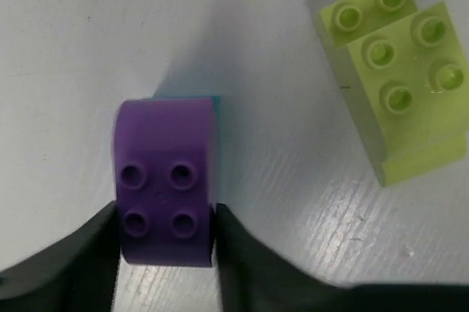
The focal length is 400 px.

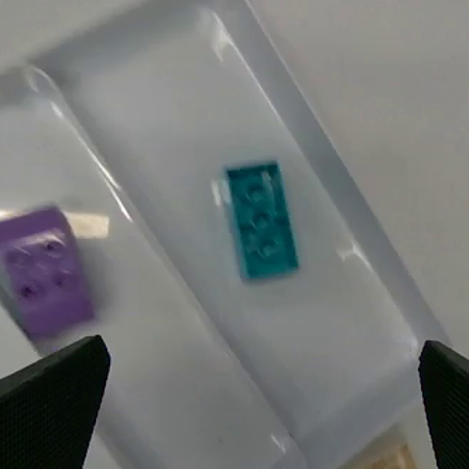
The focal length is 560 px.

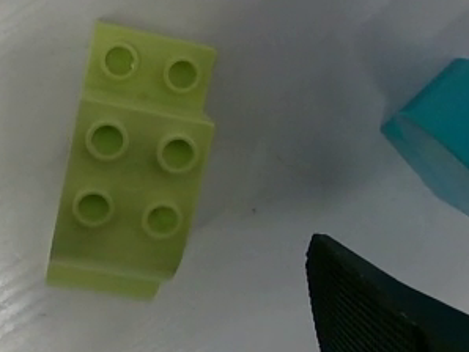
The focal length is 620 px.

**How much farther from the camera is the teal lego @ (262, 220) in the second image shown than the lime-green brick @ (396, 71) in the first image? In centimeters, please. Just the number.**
19.4

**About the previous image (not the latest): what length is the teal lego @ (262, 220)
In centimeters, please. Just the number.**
6.5

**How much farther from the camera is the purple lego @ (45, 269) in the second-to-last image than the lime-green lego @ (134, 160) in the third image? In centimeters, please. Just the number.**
12.8

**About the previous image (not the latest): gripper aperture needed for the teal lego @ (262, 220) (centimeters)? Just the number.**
3.2

